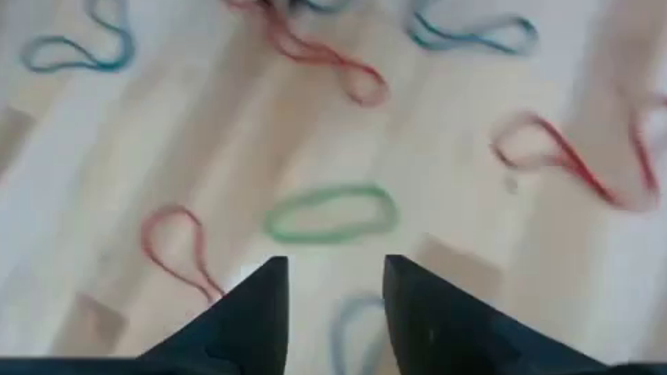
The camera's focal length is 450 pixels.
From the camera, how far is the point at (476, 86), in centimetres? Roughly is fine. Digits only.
29
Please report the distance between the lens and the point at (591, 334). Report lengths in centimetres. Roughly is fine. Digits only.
24
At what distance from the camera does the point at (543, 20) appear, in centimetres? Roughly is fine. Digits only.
30
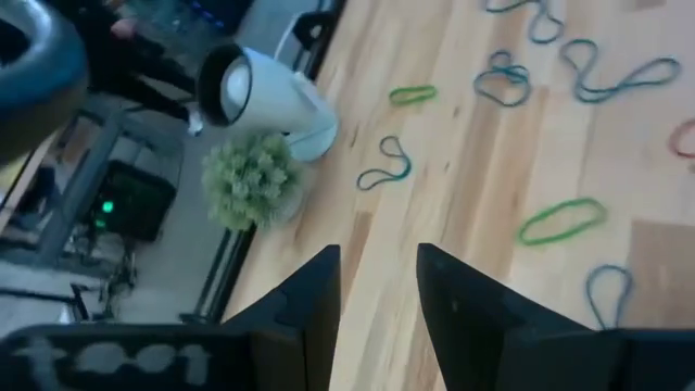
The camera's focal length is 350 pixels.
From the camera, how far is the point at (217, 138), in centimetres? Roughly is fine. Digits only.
280
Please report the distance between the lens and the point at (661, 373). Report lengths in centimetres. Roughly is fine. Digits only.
4
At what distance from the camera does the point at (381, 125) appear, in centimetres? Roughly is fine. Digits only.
51
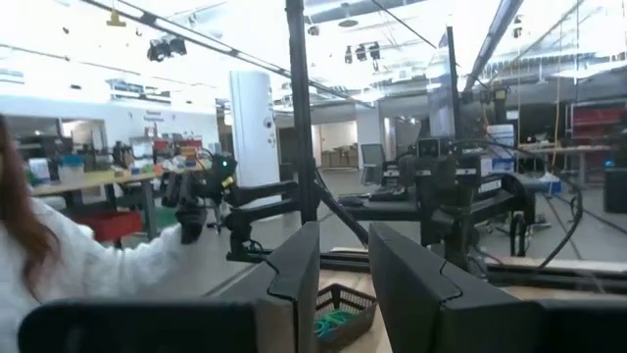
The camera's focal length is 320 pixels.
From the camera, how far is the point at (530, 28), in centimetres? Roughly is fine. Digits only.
431
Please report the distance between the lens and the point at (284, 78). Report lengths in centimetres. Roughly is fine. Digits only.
492
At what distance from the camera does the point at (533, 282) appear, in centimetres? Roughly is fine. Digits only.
67
